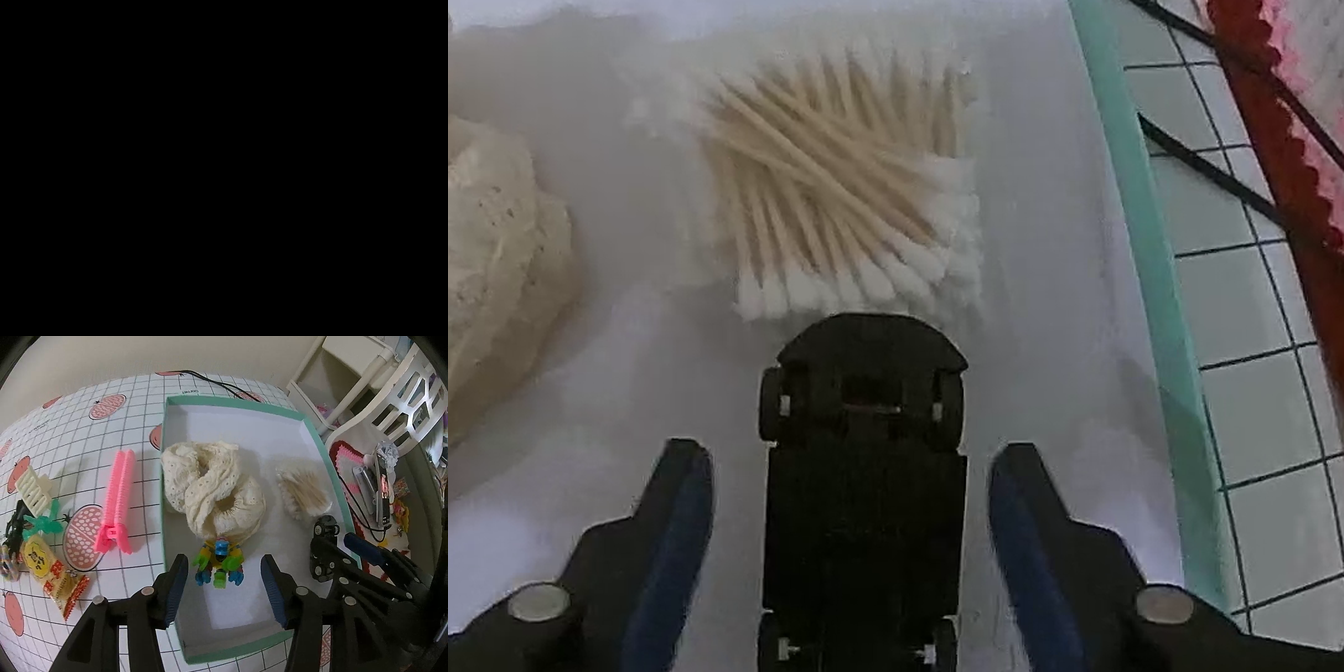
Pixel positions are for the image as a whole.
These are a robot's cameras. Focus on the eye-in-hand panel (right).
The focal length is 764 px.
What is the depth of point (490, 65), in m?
0.198
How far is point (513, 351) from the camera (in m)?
0.152
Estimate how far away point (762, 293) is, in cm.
14.0
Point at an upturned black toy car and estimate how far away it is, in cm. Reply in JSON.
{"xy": [860, 521], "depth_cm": 9.8}
